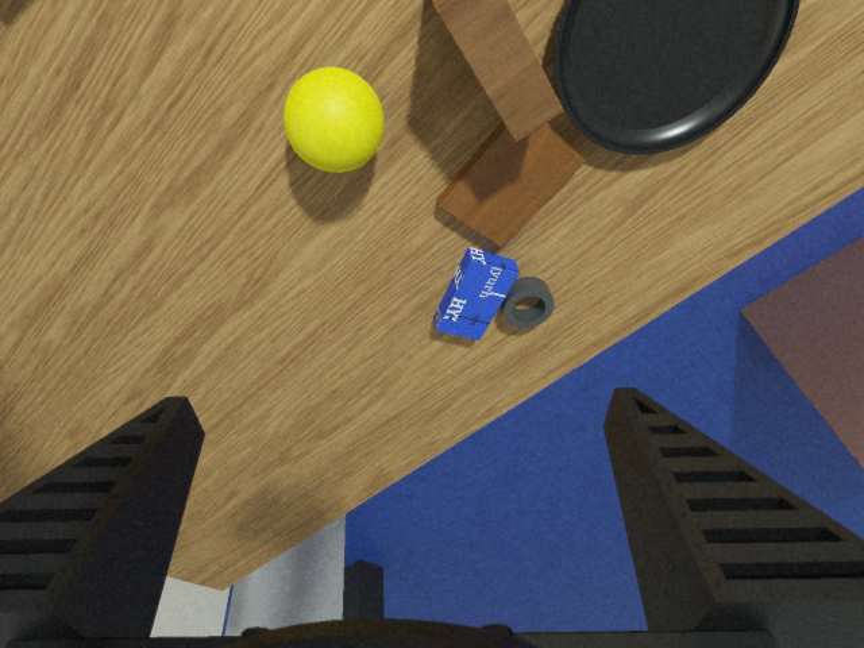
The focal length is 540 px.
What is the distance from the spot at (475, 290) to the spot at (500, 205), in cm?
8.4cm

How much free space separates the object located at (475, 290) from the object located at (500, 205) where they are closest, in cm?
1.6cm

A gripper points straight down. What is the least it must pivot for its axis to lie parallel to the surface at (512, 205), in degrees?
90°

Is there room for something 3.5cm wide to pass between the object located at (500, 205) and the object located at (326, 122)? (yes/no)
yes

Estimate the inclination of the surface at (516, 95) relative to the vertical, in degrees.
90°

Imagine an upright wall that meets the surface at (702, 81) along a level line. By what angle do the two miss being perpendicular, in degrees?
0°

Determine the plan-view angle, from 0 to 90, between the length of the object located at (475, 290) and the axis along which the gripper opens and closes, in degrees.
67°

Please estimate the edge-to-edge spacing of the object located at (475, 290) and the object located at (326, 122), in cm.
13.1cm

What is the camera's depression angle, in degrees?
48°

